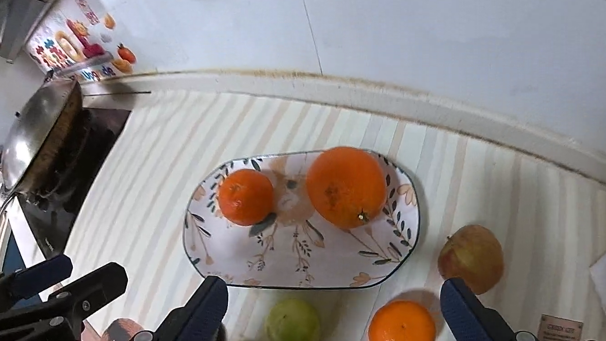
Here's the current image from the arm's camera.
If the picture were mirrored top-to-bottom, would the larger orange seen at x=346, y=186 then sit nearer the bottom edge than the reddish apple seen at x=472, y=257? yes
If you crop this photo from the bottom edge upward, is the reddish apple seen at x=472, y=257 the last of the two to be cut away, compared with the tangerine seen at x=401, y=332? yes
